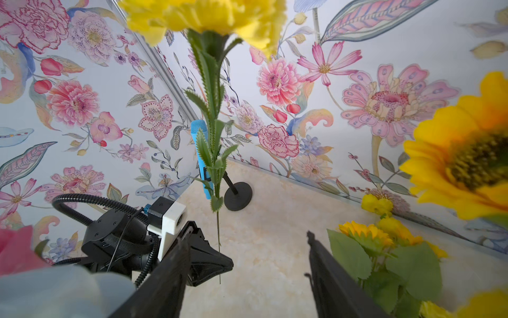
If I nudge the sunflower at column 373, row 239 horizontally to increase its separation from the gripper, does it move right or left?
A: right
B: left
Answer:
A
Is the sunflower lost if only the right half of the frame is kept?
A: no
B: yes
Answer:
A
